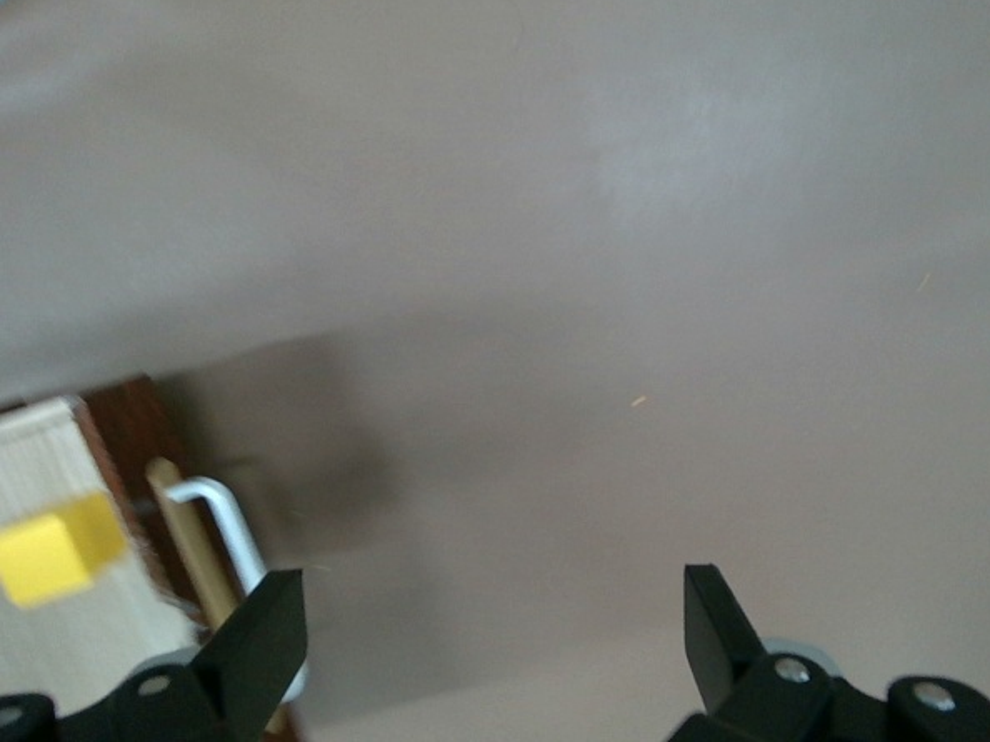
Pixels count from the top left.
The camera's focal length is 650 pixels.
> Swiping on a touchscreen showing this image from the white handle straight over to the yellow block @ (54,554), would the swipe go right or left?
Left
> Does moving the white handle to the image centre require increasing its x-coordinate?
Yes
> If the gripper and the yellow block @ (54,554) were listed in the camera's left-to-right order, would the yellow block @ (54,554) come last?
No
